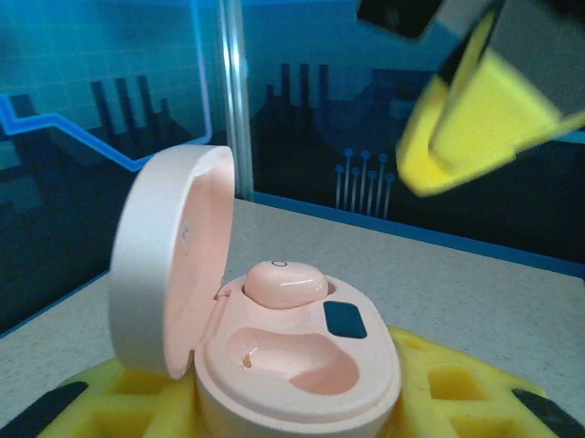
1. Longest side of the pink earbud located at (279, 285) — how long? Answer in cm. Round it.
2
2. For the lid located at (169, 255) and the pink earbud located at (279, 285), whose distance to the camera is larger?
pink earbud
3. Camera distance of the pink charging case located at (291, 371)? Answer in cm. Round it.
7
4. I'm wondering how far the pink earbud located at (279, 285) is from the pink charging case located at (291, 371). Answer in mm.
21
